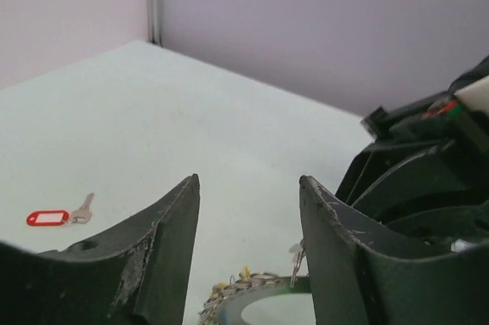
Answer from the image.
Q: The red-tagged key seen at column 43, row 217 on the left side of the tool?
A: Yes
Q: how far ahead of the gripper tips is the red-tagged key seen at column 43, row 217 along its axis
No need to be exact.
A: 4 in or so.
